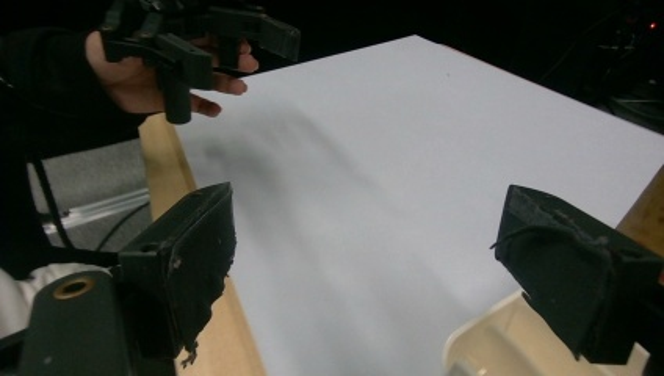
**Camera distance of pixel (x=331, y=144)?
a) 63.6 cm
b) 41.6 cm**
b

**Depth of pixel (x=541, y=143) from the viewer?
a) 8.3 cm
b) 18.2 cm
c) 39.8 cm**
c

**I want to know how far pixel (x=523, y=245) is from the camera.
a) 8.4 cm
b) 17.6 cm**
a

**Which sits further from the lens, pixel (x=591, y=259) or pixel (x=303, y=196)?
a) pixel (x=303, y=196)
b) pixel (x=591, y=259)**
a

